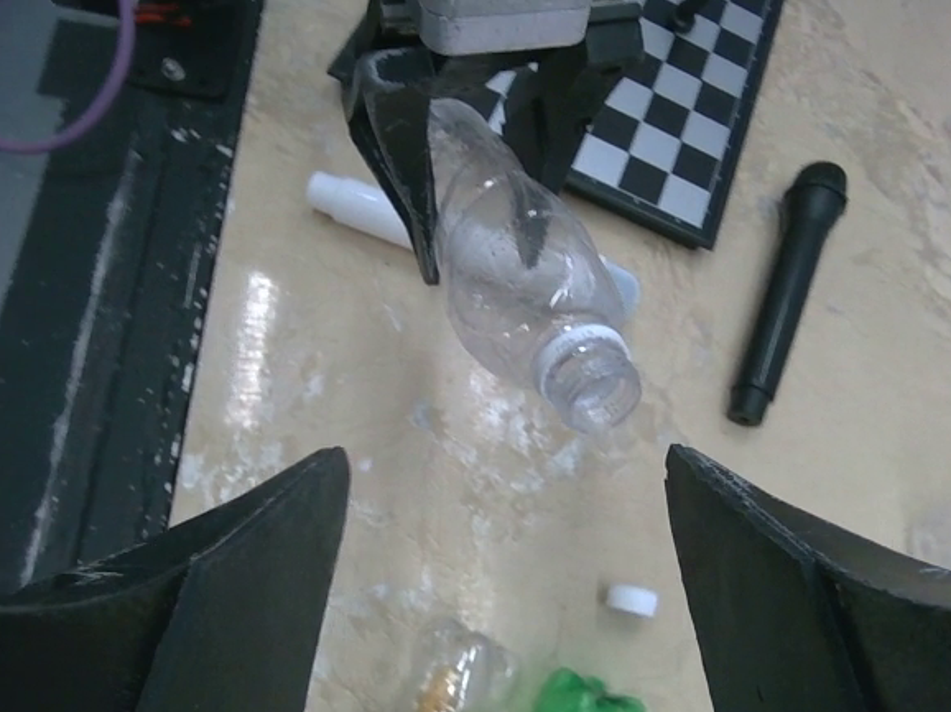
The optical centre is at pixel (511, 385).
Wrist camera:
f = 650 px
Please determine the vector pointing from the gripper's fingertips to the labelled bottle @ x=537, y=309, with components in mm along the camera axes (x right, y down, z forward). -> (9, -41, 55)
